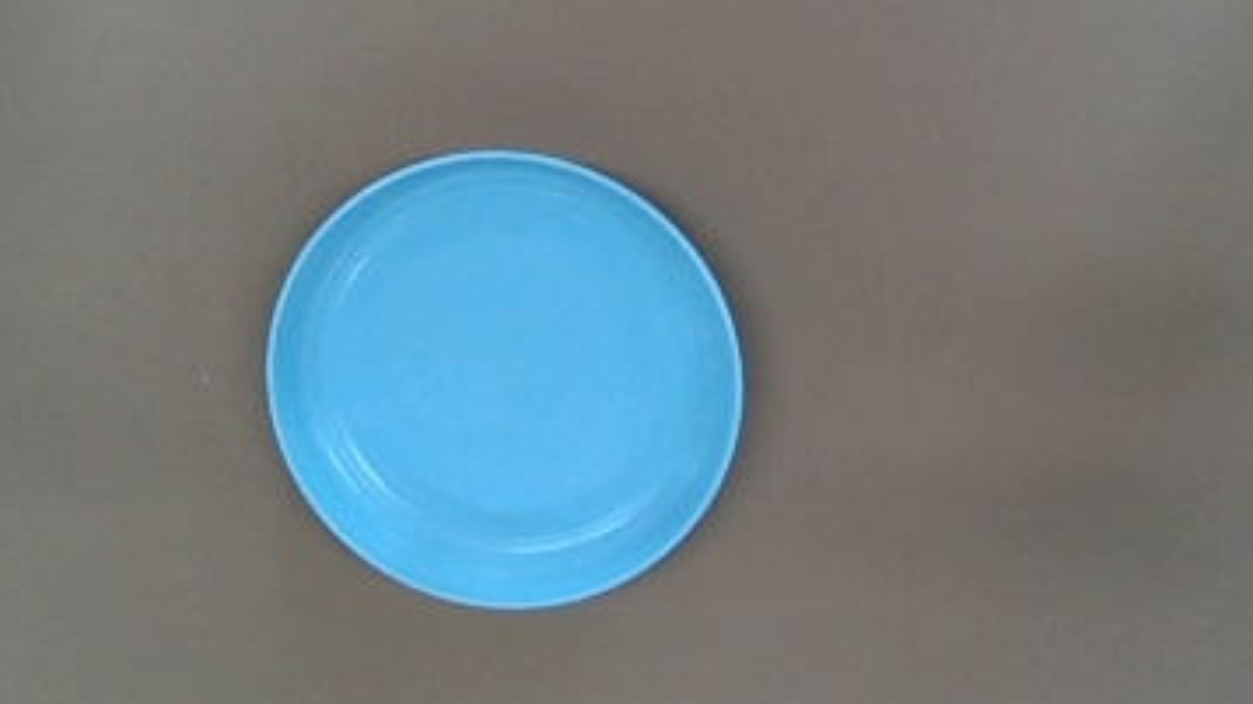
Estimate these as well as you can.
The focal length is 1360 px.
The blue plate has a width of twenty centimetres.
